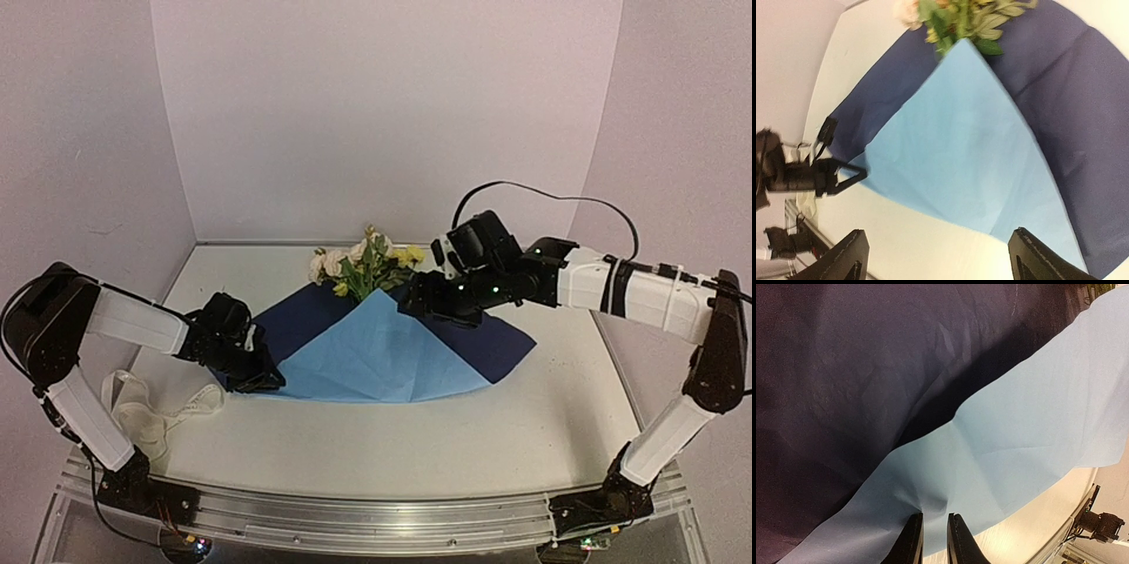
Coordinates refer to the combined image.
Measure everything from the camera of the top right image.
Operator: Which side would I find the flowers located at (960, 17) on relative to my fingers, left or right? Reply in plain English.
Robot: Hmm, right.
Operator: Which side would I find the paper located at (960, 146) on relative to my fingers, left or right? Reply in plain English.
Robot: Hmm, right.
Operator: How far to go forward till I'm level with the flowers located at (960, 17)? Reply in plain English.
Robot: It's 25.0 cm.
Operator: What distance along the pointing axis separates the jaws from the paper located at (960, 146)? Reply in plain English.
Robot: About 19.9 cm, forward only.
